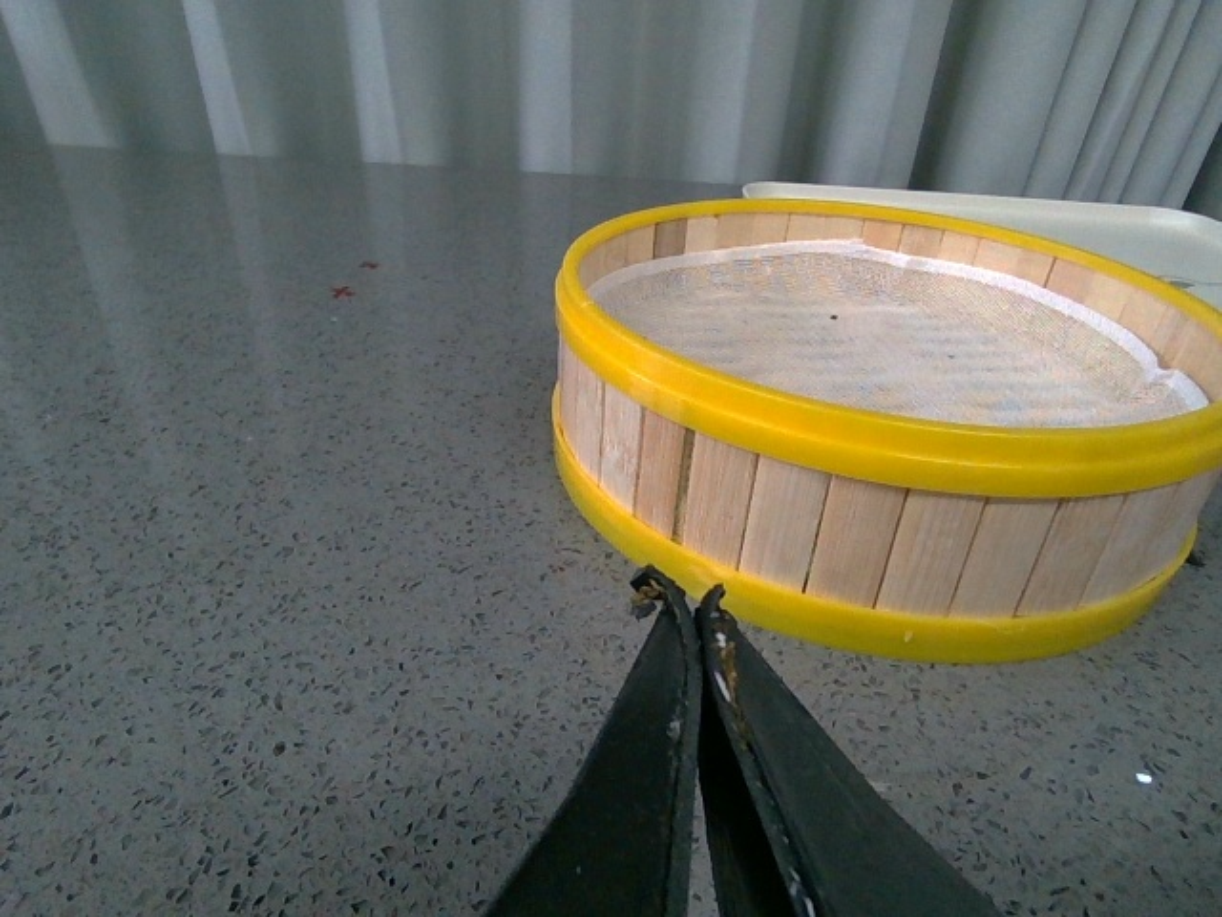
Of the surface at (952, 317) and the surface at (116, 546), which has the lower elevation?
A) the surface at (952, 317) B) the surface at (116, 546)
B)
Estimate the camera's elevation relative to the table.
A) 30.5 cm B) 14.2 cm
B)
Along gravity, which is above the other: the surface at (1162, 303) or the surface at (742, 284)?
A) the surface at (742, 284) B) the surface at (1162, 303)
B)
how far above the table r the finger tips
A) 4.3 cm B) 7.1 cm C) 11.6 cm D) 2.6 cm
B)
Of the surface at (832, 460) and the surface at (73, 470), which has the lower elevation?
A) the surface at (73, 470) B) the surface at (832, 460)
A)
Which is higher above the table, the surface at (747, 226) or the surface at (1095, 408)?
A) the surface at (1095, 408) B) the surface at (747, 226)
B)
